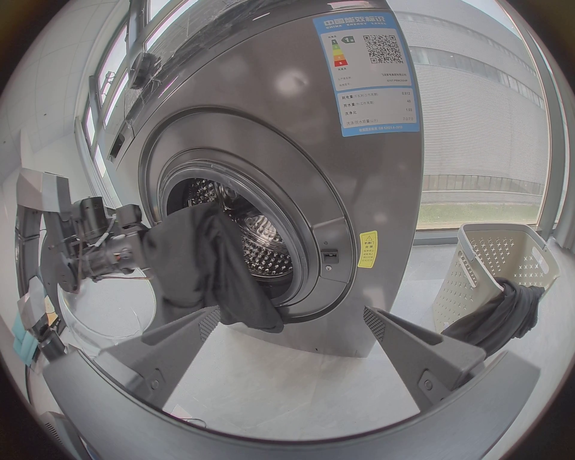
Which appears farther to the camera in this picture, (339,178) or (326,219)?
(326,219)

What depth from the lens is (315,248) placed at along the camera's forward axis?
0.655ft

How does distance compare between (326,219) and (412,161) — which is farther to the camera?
(326,219)

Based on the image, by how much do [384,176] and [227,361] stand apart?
735 mm

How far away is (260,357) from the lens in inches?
18.52

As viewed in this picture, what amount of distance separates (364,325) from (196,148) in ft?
1.34

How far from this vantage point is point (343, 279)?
0.21m

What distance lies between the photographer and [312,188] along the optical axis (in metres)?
0.15

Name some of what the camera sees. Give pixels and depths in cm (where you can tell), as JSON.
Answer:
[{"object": "grey metal washing machine", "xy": [371, 198], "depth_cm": 13.4}, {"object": "white perforated plastic laundry basket", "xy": [510, 252]}, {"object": "black fabric garment", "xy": [203, 263]}]

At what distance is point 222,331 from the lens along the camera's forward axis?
0.59 m

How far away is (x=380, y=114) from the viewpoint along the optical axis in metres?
0.09

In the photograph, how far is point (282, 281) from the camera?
354mm

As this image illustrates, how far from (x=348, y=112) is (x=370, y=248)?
138 millimetres

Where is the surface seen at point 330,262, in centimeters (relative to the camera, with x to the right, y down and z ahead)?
(5.5, 4.4, 20.2)

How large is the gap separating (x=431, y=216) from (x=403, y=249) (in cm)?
83.8

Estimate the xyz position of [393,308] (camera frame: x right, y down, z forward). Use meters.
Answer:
(0.411, 0.313, 0.501)

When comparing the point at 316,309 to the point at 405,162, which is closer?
the point at 405,162

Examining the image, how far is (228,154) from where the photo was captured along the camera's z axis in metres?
0.16
